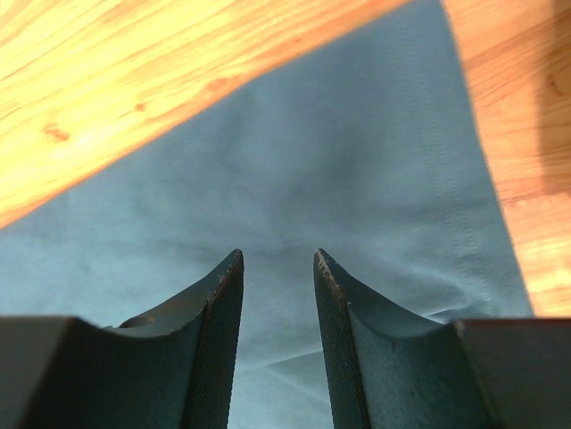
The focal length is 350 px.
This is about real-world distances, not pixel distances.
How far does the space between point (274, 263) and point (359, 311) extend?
0.336 ft

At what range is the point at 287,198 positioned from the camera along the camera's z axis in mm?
170

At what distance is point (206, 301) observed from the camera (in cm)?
9.0

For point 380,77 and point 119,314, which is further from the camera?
point 119,314

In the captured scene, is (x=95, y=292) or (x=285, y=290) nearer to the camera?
(x=285, y=290)

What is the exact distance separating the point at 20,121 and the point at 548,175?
26.8 cm

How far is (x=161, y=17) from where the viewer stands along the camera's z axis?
0.161m

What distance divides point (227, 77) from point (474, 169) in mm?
118

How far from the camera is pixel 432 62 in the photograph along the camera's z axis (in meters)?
0.141

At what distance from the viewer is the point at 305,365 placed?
19.9 cm

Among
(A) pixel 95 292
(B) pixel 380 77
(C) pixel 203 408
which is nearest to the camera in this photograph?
(C) pixel 203 408

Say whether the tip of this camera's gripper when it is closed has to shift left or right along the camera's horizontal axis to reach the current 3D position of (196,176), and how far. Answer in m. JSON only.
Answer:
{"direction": "left", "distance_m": 0.043}

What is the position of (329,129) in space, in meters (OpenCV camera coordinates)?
(0.022, -0.038, 0.157)

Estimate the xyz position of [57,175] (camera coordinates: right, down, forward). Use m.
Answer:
(-0.130, -0.022, 0.199)

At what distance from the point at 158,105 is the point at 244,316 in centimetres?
12.3

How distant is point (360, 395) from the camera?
66 mm

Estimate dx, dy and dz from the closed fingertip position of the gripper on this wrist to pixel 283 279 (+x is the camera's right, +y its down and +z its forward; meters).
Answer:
(0.002, 0.015, 0.035)

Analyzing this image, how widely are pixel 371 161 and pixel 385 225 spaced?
0.103 feet

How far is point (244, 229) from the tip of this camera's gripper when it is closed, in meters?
0.038

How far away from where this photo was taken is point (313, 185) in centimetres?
16.5

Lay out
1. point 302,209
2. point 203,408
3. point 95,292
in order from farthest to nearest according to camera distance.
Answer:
1. point 95,292
2. point 302,209
3. point 203,408

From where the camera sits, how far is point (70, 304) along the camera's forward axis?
223mm

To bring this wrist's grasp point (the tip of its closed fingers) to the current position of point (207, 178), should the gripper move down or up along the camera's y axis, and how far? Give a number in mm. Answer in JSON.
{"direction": "up", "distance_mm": 38}

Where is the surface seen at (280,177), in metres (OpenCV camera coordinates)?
(0.000, -0.017, 0.168)

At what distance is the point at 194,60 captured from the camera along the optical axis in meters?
0.163

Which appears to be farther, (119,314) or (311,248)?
(119,314)

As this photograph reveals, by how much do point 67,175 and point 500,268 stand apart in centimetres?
23.3
